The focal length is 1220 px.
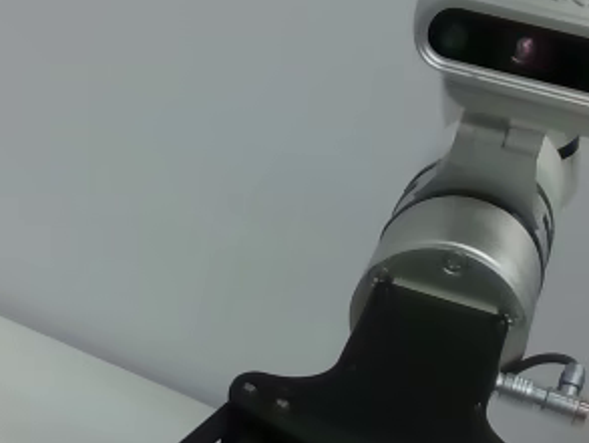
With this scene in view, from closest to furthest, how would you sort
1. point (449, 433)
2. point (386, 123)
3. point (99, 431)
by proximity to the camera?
point (449, 433) < point (99, 431) < point (386, 123)

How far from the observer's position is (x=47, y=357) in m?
0.855

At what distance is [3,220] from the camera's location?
0.917 m

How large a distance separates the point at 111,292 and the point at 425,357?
1.864 ft

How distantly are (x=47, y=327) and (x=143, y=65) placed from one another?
0.211 metres

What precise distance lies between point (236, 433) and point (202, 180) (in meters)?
0.534

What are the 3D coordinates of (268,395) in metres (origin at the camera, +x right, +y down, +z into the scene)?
(-0.008, 0.053, 0.372)

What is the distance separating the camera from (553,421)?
87.4 centimetres

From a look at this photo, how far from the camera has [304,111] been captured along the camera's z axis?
879 millimetres

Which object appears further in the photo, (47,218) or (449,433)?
(47,218)

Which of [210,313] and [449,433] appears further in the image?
[210,313]

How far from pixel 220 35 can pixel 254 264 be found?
16.6cm

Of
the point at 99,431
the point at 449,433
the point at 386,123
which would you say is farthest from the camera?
the point at 386,123

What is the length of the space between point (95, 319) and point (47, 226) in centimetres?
7.9

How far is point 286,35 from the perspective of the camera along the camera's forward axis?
2.876 feet

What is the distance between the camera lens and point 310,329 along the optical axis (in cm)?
89.1

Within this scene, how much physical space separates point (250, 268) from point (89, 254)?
0.123 meters

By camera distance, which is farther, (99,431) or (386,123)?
(386,123)

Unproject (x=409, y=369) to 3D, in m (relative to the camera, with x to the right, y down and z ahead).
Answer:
(0.034, 0.044, 0.369)

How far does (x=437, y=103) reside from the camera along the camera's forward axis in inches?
34.14

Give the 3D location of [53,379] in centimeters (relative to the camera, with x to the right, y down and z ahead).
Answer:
(-16.3, 10.7, 81.7)

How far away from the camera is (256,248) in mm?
892

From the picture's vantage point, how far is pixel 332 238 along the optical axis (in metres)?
0.884
